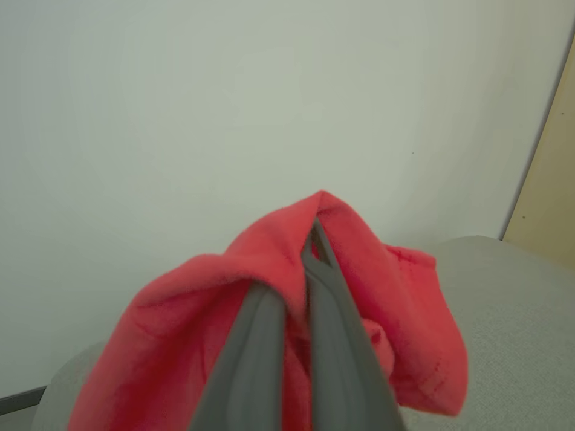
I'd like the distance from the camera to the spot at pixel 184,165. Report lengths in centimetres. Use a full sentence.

The depth of the spot at pixel 184,165 is 59.5 centimetres.

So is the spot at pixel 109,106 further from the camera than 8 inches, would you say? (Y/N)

Y

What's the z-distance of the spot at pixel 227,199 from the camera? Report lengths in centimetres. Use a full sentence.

In camera coordinates, the spot at pixel 227,199 has a depth of 65.6 centimetres.

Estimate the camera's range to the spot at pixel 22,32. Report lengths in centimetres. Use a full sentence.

The camera is separated from the spot at pixel 22,32 by 43.6 centimetres.

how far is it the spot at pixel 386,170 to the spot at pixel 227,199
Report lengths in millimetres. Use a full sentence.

From the spot at pixel 386,170 to the spot at pixel 227,199 it is 423 millimetres.

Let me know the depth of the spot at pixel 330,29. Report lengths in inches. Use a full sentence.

In camera coordinates, the spot at pixel 330,29 has a depth of 24.2 inches.

